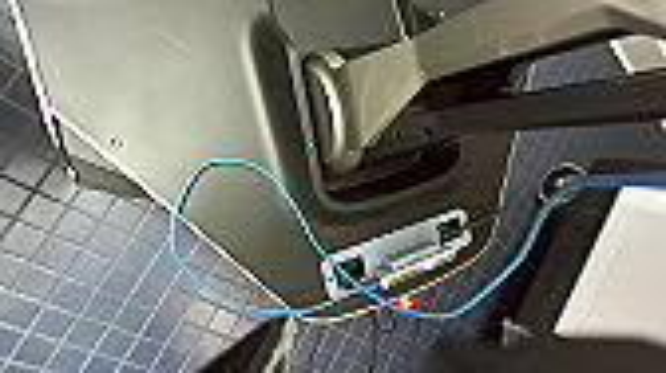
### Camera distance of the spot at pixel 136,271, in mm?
622mm

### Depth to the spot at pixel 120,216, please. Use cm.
60.0cm

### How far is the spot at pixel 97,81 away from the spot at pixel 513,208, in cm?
96.4cm

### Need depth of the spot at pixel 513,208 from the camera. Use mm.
960mm

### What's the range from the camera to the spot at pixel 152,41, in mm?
341mm

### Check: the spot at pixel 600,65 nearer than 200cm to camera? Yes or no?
yes

